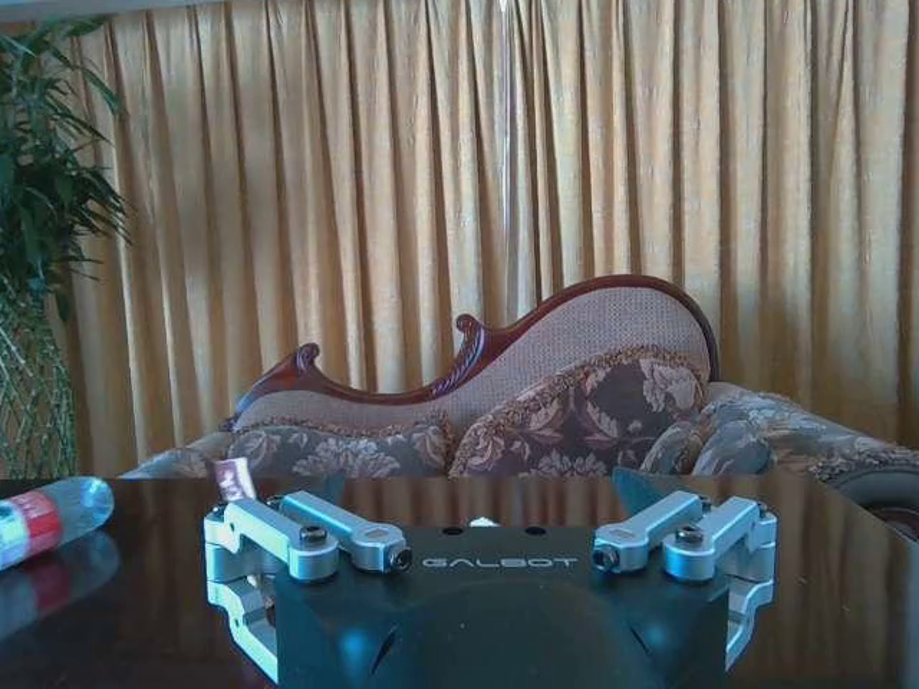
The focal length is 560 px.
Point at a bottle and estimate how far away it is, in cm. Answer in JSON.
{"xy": [39, 520], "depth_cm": 54.2}
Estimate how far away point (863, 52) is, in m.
2.21
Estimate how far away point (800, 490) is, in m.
0.64
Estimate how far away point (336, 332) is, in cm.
251.8
